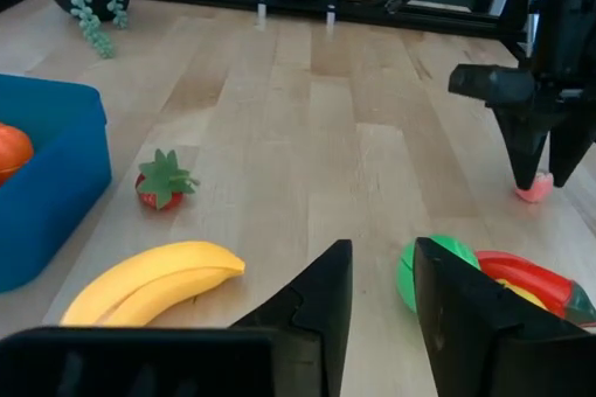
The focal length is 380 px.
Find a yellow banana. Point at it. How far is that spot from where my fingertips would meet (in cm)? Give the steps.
Where the fingertips would meet: at (385, 257), depth ≈ 11.0 cm
Yellow banana: at (179, 269), depth ≈ 19.4 cm
Ahead = object depth − fingertip depth = 19.4 − 11.0 = 8.4 cm
Right of the fingertips ≈ -9.8 cm
Down from the fingertips ≈ 2.1 cm
Straight-line distance = √(ahead² + right² + down²) = √(8.4² + (-9.8)² + 2.1²) = 13.1 cm
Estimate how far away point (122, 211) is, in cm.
25.9
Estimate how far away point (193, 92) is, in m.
0.386
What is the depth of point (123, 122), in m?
0.335
